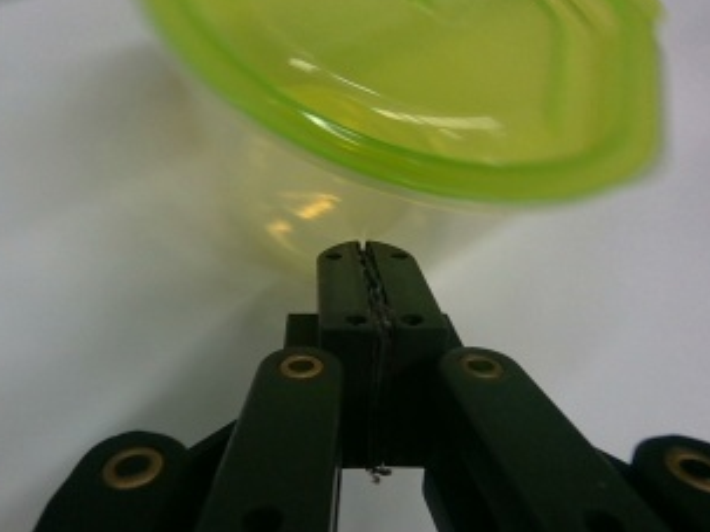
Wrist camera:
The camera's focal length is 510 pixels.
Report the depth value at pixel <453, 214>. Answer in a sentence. Pixel <453, 214> has a depth from the camera of 16.1 cm.
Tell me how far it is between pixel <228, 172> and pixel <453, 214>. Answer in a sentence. The distance of pixel <228, 172> from pixel <453, 214> is about 7.0 cm.
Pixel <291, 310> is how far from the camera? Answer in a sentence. Seen from the camera, pixel <291, 310> lies at a depth of 13.1 cm.
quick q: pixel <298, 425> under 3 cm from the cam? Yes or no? no
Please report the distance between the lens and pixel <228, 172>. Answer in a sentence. Looking through the camera, pixel <228, 172> is about 14.3 cm away.
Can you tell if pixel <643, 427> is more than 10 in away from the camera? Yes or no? no
